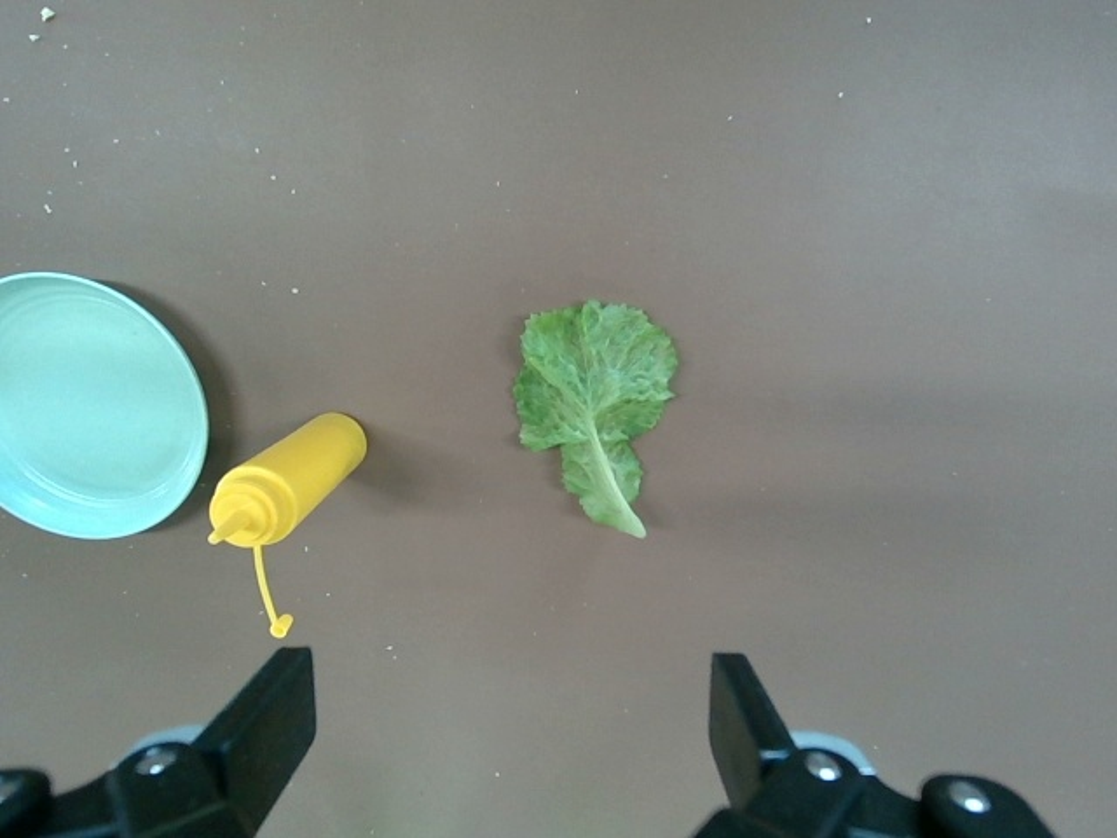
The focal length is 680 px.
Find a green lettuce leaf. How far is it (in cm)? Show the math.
Pixel: (590, 391)
Opposite edges: (572, 491), (610, 304)
Apparent span = √((610 − 572)² + (491 − 304)²) = 191 px
Real span ≈ 13.7 cm
Depth = focal length × real span / apparent span = 680 × 13.7 / 191 = 48.8 cm
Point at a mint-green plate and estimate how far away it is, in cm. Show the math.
Pixel: (102, 400)
Opposite edges: (103, 285), (103, 538)
Apparent span = 538 − 285 = 253 px
Real span ≈ 19.4 cm
Depth = focal length × real span / apparent span = 680 × 19.4 / 253 = 52.1 cm
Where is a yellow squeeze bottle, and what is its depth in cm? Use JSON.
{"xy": [273, 489], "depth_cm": 37.0}
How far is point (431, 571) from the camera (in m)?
0.539
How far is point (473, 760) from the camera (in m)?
0.588
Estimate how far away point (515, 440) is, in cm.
50.9
